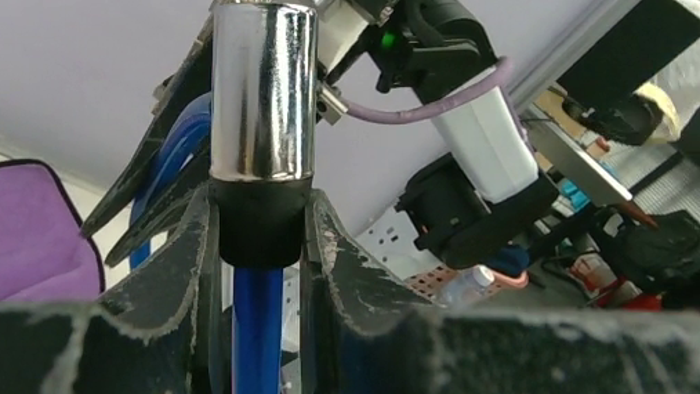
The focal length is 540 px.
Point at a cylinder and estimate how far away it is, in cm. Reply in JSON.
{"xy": [265, 42], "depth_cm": 12.1}
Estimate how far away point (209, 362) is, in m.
0.061
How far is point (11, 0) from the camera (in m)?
0.687
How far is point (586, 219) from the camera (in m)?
3.409
